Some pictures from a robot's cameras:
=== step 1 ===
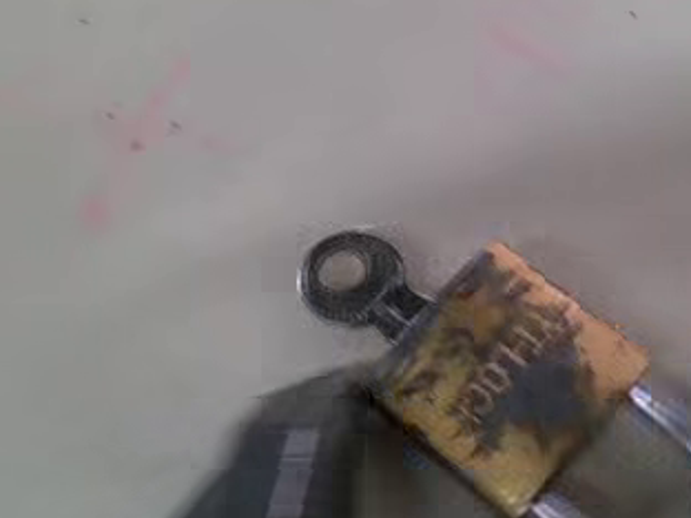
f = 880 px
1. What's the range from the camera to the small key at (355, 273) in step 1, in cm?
11.1
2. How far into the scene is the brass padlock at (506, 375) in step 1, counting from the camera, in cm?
9.4
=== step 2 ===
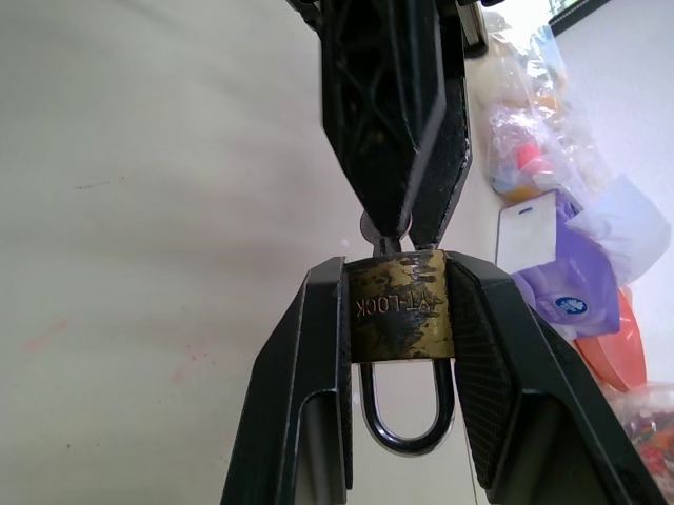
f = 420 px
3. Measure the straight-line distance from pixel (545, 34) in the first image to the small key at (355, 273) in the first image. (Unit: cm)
4.2
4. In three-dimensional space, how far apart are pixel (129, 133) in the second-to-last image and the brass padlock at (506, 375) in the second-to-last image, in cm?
6.2
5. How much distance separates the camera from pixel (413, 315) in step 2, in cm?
8.6
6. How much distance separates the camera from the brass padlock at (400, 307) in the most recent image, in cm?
8.7
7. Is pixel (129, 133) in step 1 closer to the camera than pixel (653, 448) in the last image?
yes
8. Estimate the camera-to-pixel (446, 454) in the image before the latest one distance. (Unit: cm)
9.2
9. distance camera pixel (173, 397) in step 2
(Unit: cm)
15.9
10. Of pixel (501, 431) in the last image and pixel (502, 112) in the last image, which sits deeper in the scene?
pixel (502, 112) in the last image
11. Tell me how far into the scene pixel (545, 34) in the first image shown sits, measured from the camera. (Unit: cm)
11.9
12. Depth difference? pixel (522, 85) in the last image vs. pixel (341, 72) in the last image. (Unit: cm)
40.8
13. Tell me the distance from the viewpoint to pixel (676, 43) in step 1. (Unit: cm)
11.5
